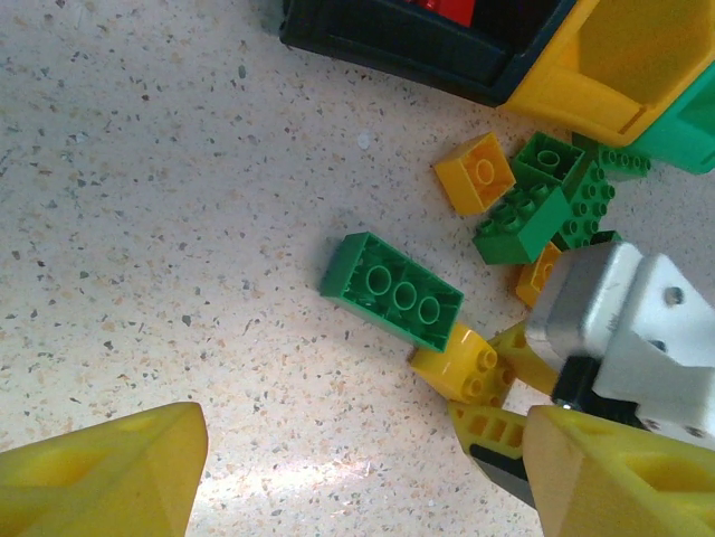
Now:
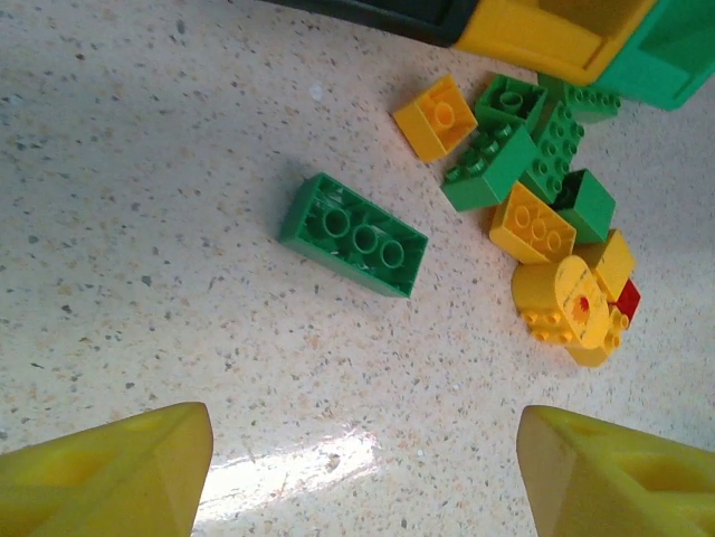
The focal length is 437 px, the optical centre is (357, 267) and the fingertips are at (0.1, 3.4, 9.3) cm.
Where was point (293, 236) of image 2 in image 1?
[337, 293]
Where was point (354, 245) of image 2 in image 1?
[393, 302]
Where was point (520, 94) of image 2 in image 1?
[557, 154]
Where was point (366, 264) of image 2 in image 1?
[403, 320]
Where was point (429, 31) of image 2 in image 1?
[478, 91]
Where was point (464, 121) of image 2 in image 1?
[503, 179]
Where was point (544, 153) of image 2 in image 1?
[575, 212]
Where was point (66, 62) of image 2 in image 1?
[132, 102]
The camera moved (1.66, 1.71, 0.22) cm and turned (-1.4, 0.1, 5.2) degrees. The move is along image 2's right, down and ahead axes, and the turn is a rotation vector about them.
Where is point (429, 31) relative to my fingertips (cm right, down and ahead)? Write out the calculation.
Match in image 1: (478, 91)
Lens distortion: small
With the camera's turn undone = (478, 91) rotated by (1.4, -0.1, -5.2) degrees = (461, 68)
Disparity in y = 68 - 31 = 37 px
Pixels from centre = 68 - 267 = -199 px
Depth = (focal length · move down - pixels from centre · move ahead) / disparity = (437 · 1.71 - (-199) · 0.22) / 37 = (747.27 - (-43.78)) / 37 = 791.05 / 37 = 21.4 cm
Right of the camera ≈ 3.6 cm
Down from the camera ≈ -11.7 cm
From the fingertips = (right, down, depth) - fingertips = (3.6, -11.7, 21.4) - (0.1, 3.4, 9.3) = (3.5, -15.1, 12.1) cm
Between the fingers? no
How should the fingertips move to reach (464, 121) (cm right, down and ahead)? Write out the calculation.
Match in image 1: (503, 179)
Lens distortion: small
With the camera's turn undone = (503, 179) rotated by (1.4, -0.1, -5.2) degrees = (494, 155)
Disparity in y = 155 - 121 = 34 px
Pixels from centre = 155 - 267 = -112 px
Depth = (focal length · move down - pixels from centre · move ahead) / disparity = (437 · 1.71 - (-112) · 0.22) / 34 = (747.27 - (-24.64)) / 34 = 771.91 / 34 = 22.7 cm
Right of the camera = (x - centre x) · depth / focal length = (464 - 357) · 22.7 / 437 = 5.6 cm
Down from the camera = (y - centre y) · depth / focal length = (121 - 267) · 22.7 / 437 = -7.6 cm
From the fingertips = (right, down, depth) - fingertips = (5.6, -7.6, 22.7) - (0.1, 3.4, 9.3) = (5.5, -11.0, 13.4) cm
Between the fingers? no
